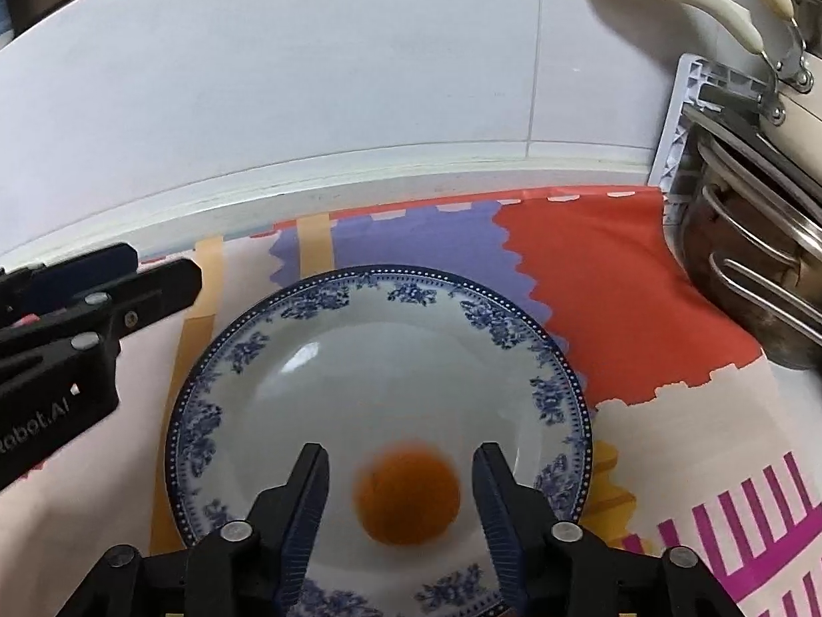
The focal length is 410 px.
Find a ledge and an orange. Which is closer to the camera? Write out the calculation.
Ledge: at (328, 172), depth ≈ 29.4 cm
Orange: at (405, 497), depth ≈ 18.1 cm
Compare the depths: 18.1 < 29.4
Closer: orange
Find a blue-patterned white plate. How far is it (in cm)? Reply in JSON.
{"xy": [380, 286], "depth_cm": 26.0}
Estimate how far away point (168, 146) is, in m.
0.251
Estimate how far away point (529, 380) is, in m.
0.212
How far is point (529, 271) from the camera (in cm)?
28.0
